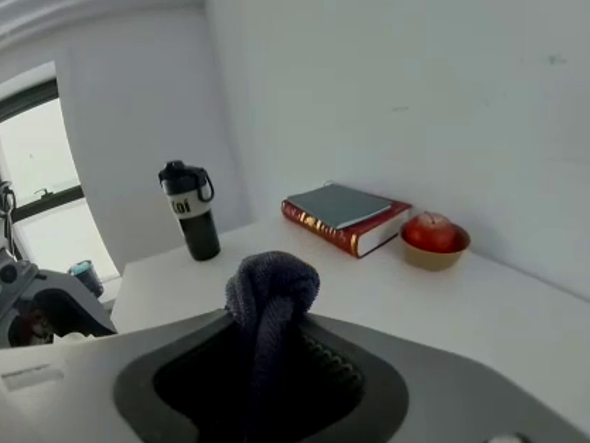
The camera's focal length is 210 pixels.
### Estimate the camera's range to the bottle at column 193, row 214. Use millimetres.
406 millimetres from the camera.

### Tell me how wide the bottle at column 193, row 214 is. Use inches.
Just about 3.1 inches.

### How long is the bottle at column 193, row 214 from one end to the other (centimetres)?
Best guess, 21.4 centimetres.

